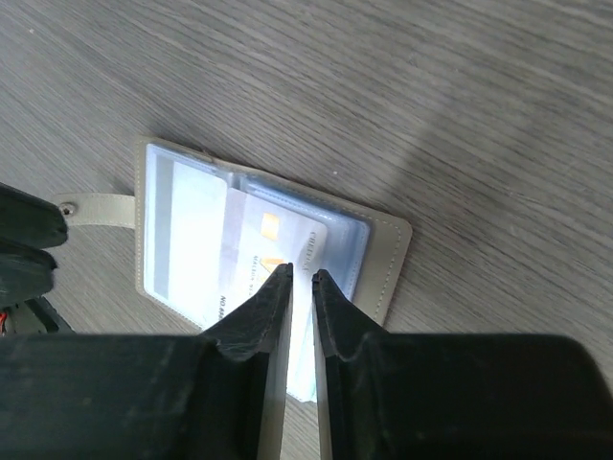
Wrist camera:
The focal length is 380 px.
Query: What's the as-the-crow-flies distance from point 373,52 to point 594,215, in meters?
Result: 0.093 meters
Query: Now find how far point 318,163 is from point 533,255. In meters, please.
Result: 0.089 meters
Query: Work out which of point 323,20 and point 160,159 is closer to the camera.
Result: point 323,20
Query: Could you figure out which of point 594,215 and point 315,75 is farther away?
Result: point 315,75
